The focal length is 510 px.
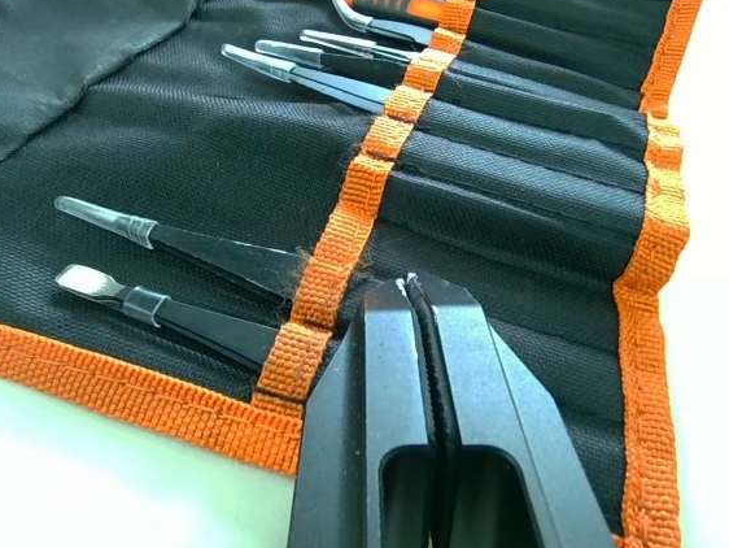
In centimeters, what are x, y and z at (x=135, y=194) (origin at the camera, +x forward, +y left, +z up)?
(11.7, 5.3, 1.9)

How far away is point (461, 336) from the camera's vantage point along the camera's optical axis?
2.87 inches

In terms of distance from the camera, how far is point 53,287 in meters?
0.10

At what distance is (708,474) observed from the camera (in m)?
0.09

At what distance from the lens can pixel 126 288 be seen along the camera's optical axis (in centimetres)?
10.3

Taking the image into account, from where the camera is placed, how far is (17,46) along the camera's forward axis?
0.14m

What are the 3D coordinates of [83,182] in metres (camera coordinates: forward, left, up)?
(0.117, 0.066, 0.022)

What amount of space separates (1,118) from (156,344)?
3.08 inches

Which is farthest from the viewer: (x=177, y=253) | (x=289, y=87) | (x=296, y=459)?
(x=289, y=87)

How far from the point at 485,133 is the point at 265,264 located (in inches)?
2.53

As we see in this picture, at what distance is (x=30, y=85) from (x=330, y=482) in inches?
5.39

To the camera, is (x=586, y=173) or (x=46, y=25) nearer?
(x=586, y=173)

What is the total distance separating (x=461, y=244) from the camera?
11.3 cm

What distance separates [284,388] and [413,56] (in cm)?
10.4

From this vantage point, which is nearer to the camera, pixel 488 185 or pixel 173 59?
pixel 488 185

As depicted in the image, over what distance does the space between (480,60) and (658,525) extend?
12.3cm

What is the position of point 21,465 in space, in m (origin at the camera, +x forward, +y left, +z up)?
(0.090, 0.061, -0.034)

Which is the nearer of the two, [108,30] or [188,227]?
[188,227]

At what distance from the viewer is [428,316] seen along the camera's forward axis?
80 mm

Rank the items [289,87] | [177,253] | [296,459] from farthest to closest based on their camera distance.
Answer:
[289,87] > [177,253] > [296,459]

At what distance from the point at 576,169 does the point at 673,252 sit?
28mm

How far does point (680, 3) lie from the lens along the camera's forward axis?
173 mm

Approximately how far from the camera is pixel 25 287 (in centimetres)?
10.3
